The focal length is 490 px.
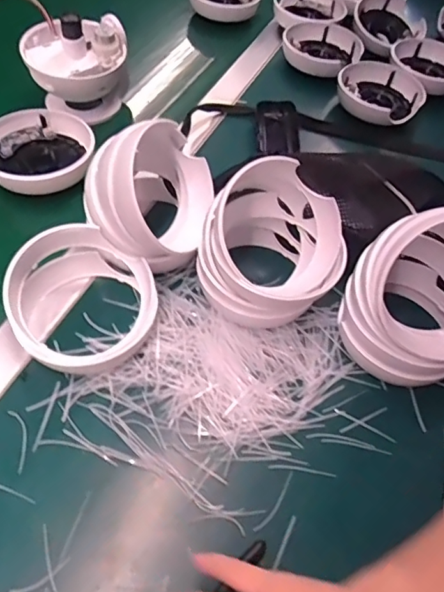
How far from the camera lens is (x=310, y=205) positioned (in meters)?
0.45

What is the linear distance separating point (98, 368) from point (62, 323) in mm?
57

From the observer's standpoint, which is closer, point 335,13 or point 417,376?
point 417,376

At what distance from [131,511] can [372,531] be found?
0.564 feet

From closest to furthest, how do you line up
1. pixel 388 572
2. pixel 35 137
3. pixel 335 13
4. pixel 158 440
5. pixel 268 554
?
1. pixel 388 572
2. pixel 268 554
3. pixel 158 440
4. pixel 35 137
5. pixel 335 13

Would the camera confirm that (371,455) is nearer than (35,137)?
Yes

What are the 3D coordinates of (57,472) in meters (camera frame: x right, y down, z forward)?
(-0.119, 0.127, 0.365)

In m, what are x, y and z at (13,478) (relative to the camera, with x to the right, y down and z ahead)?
(-0.148, 0.129, 0.359)

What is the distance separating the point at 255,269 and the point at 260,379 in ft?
0.47

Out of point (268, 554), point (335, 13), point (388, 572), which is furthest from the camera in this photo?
point (335, 13)

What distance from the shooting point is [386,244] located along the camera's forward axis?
1.250 feet

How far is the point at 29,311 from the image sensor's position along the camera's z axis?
0.45 meters

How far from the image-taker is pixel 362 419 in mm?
409

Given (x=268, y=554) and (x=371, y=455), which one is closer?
(x=268, y=554)

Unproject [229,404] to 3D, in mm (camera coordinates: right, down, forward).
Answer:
(6, 87, 401)

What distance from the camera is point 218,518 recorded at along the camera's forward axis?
0.36 meters

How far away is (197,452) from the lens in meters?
0.38

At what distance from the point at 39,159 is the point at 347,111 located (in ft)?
1.30

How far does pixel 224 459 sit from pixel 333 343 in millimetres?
146

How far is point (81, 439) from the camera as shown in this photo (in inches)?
14.99

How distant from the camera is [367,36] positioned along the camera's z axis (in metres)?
0.76

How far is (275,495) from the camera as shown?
368 millimetres

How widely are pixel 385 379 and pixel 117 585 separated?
0.853ft
